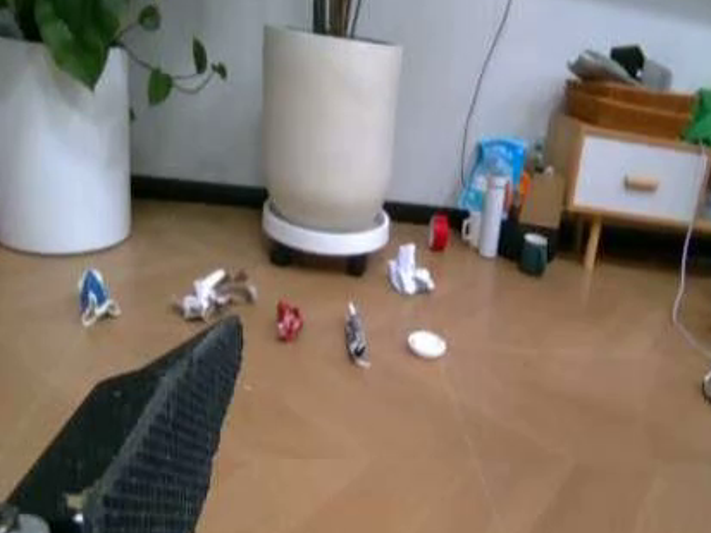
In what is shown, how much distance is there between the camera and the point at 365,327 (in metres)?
1.438

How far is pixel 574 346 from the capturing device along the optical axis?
1.460 metres

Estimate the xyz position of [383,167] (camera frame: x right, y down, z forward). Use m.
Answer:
(0.086, -0.218, 1.667)

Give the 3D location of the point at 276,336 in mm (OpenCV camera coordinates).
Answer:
(-186, 127, 1363)

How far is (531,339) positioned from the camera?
58.04 inches

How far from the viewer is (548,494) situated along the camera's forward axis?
0.967 meters

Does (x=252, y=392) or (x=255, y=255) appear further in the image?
(x=255, y=255)

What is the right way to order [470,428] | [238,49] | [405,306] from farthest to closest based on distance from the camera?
[238,49] → [405,306] → [470,428]

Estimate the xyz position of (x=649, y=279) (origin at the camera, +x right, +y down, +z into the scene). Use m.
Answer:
(1.094, 0.032, 1.951)

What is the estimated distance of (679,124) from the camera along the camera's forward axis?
1.874 m

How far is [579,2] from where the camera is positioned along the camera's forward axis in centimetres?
204.2

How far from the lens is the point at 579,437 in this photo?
112.2 cm

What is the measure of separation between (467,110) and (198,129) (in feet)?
3.197

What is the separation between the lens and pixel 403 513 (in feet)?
2.973

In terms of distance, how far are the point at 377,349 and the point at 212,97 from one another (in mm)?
1064

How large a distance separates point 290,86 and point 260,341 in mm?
549

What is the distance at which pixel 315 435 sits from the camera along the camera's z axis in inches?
41.61

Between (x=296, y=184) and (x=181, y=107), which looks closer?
(x=296, y=184)

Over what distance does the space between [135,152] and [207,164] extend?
0.792ft

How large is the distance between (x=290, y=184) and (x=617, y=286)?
1.154 m

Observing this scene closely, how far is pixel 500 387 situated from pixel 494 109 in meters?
1.099

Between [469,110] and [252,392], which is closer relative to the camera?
[252,392]

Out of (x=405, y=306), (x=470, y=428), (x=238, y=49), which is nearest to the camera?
(x=470, y=428)
